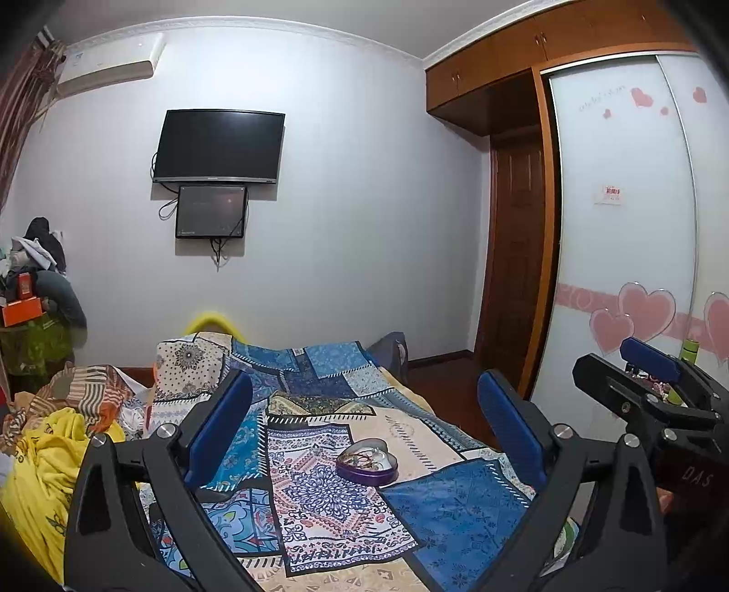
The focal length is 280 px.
Please report the distance between the lens and the patchwork bedspread near [328, 510]. In m, please.
=> 0.31 metres
In this image, which is closer: the purple heart-shaped tin near [367, 465] or pixel [416, 115]?
=> the purple heart-shaped tin near [367, 465]
What is the Euclidean distance between the purple heart-shaped tin near [367, 465] and the patchwork bedspread near [328, 510] (m)?
=> 0.11 metres
Estimate the camera's range to pixel [145, 265]. In m, please.
=> 1.23 metres
